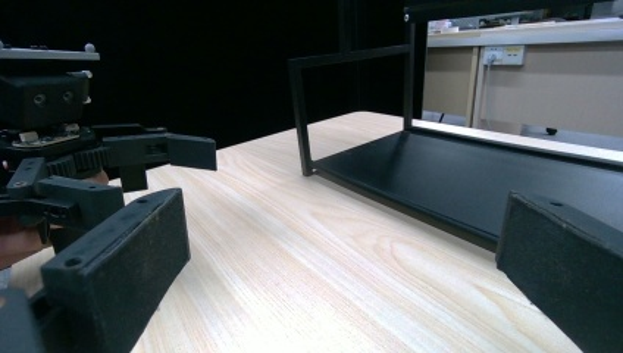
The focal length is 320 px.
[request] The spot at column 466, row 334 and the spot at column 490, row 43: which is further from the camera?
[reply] The spot at column 490, row 43
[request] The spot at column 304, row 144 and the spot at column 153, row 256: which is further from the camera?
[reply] The spot at column 304, row 144
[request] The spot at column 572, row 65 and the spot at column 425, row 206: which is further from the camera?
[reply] The spot at column 572, row 65
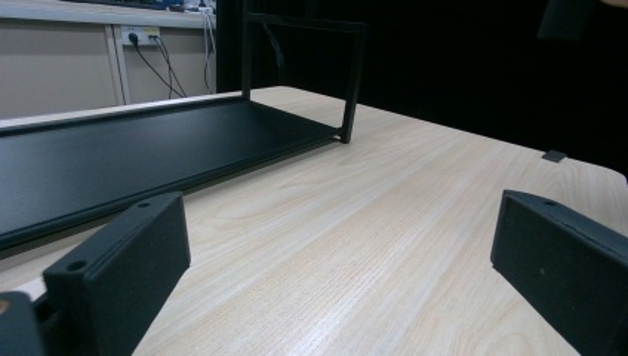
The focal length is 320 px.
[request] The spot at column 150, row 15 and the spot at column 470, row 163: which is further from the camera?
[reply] The spot at column 150, row 15
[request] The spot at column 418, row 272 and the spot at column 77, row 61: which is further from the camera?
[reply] The spot at column 77, row 61
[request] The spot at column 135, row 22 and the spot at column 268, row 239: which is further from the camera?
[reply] The spot at column 135, row 22
